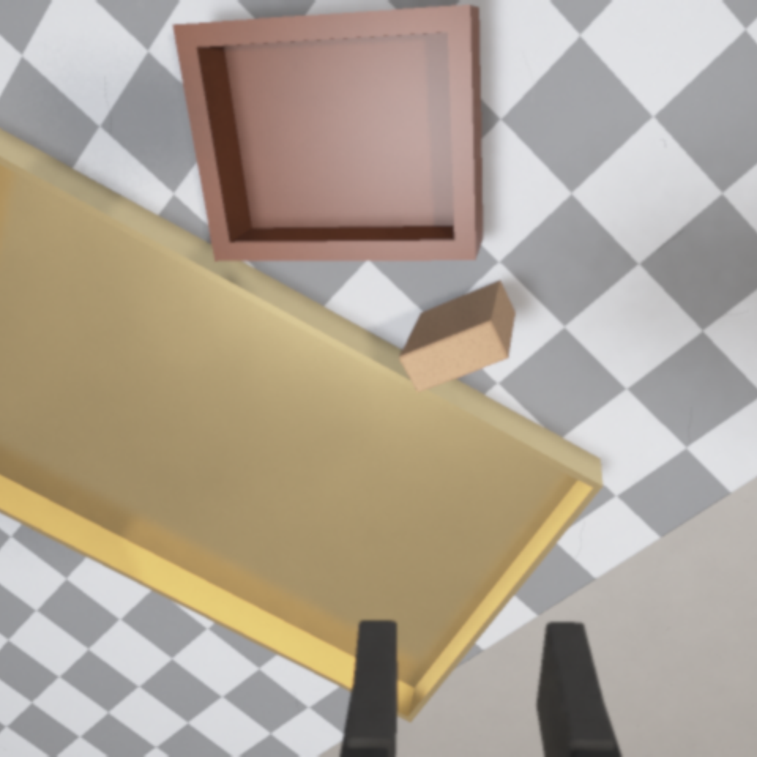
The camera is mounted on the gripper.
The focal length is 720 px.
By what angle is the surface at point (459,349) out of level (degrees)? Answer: 0
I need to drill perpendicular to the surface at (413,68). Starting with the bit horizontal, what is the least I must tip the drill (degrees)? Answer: 90
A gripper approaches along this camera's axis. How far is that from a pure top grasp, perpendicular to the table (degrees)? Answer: 29
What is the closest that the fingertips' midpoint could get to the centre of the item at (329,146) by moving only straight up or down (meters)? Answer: 0.101
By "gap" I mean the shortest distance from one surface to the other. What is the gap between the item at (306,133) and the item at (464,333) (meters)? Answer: 0.019
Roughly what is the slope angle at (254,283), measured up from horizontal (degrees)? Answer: 90
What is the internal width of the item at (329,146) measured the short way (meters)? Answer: 0.073
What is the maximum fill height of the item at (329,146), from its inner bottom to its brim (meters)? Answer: 0.025
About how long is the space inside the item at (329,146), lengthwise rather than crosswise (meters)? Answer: 0.094
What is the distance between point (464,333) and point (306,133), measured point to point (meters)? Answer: 0.107
